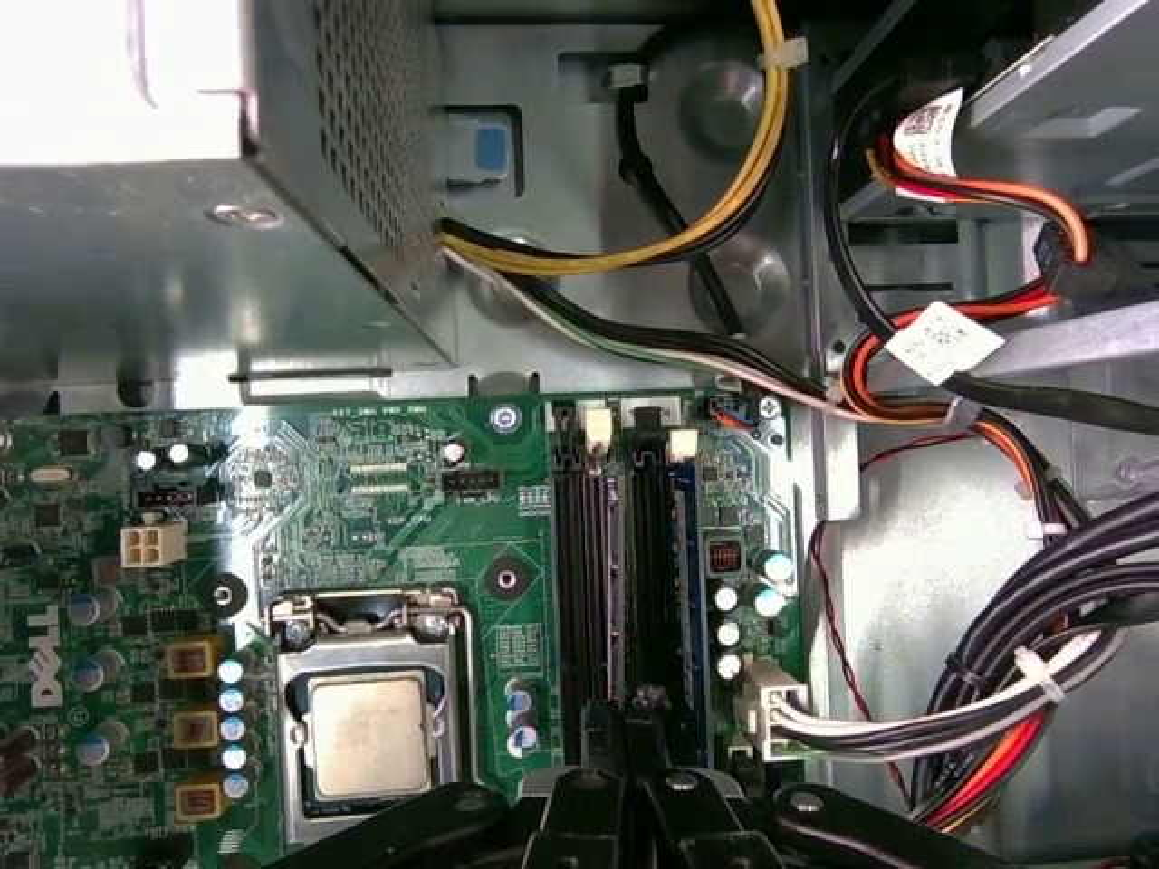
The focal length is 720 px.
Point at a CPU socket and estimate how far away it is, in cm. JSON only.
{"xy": [375, 692], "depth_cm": 18.5}
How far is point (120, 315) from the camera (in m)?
0.110
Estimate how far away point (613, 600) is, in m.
0.189
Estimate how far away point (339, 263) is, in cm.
8.3
